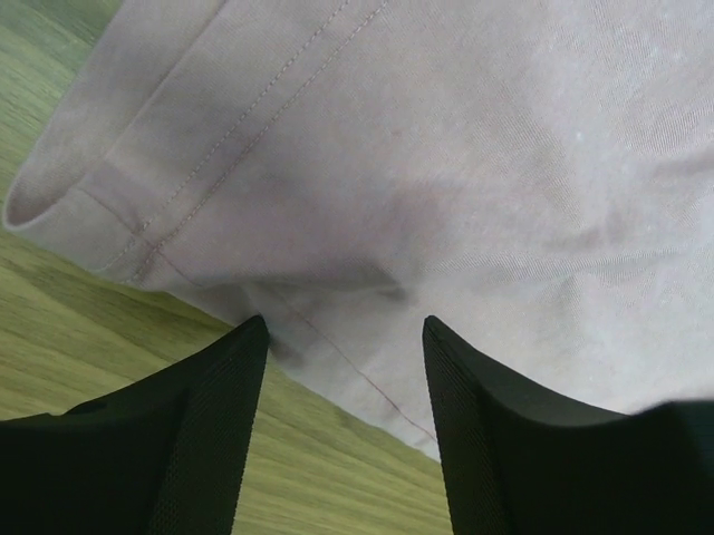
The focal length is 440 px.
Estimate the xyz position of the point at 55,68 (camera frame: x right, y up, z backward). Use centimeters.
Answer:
(-7.2, 4.8, -10.2)

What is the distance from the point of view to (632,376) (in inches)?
8.33

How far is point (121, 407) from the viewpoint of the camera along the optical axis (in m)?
0.075

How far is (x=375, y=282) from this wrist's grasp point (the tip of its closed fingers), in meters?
0.019

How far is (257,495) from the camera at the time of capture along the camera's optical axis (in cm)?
19.2

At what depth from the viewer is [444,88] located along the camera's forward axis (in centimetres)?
12.5

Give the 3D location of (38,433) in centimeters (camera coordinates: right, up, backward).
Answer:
(-3.4, -1.7, -4.6)

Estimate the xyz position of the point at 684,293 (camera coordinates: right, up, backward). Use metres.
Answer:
(0.144, -0.009, -0.192)

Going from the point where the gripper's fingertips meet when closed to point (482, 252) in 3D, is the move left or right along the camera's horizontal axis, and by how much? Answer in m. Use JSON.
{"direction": "right", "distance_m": 0.050}

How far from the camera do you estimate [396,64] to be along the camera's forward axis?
11.9 cm

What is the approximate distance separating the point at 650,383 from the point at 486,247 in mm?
136

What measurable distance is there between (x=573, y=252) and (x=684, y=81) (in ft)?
0.213

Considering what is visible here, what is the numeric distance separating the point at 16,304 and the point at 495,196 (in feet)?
0.498

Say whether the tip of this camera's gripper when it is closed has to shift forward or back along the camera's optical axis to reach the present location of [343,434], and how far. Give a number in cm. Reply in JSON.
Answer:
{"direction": "forward", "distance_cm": 3.6}

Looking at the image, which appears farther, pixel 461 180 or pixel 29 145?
pixel 461 180

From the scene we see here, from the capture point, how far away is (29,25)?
0.097 metres

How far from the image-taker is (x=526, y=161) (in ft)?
0.467

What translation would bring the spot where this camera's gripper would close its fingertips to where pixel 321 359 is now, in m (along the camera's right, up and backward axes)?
(-0.008, -0.013, -0.013)

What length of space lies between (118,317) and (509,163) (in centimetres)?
13.4

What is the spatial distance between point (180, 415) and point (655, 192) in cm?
17.4

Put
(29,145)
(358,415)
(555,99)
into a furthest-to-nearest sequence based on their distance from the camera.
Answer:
(358,415)
(555,99)
(29,145)

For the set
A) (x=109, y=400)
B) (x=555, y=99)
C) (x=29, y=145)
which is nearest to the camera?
(x=109, y=400)

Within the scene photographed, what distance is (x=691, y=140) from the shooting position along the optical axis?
0.505 ft

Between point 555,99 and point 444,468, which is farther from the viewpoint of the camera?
point 555,99

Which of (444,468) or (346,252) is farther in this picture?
(346,252)

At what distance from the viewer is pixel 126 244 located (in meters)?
0.124
